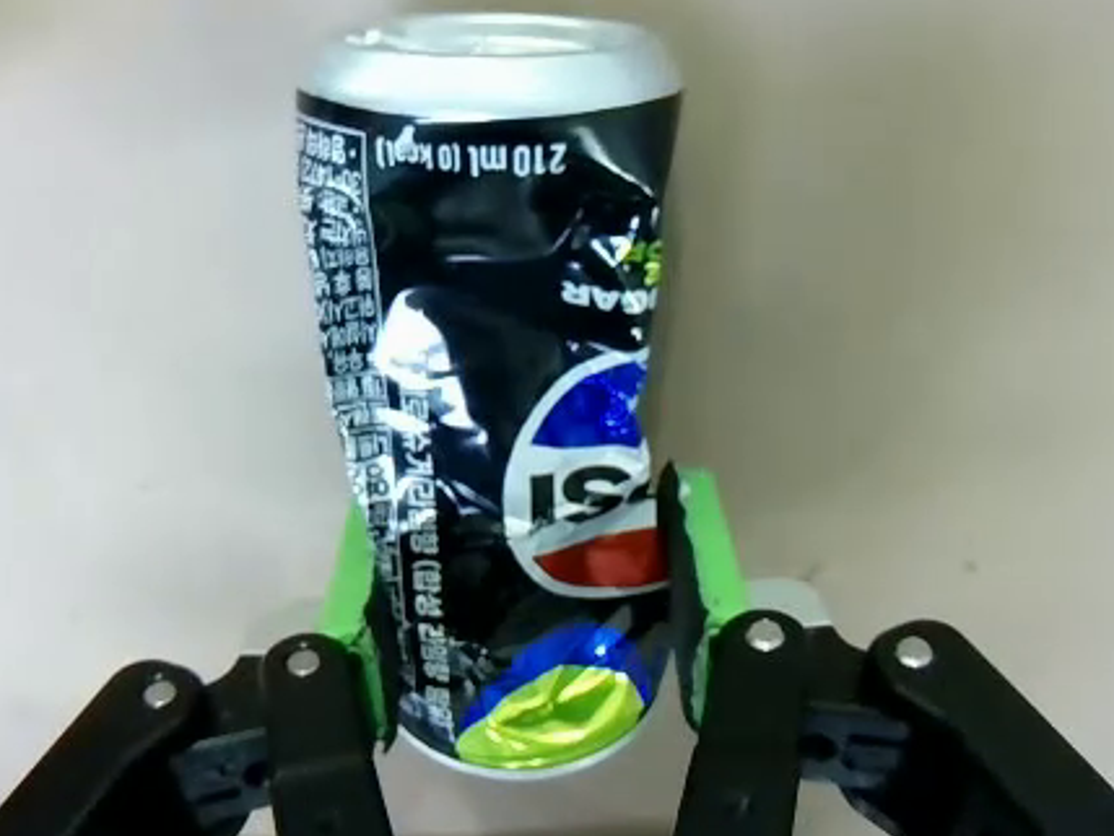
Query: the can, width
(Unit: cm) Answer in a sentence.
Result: Side to side, the width of the can is about 4.0 centimetres.
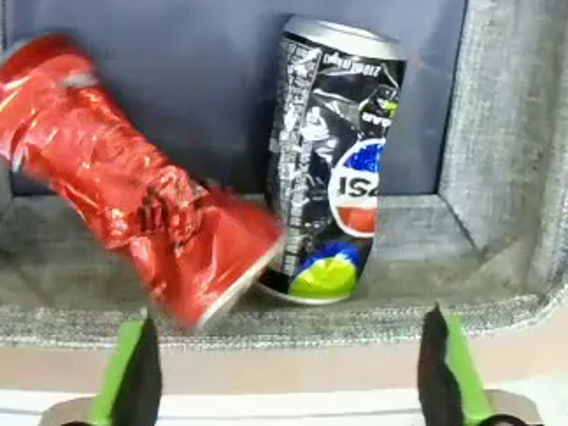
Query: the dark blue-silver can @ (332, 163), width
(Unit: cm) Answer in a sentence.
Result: Side to side, the width of the dark blue-silver can @ (332, 163) is about 4.4 centimetres.
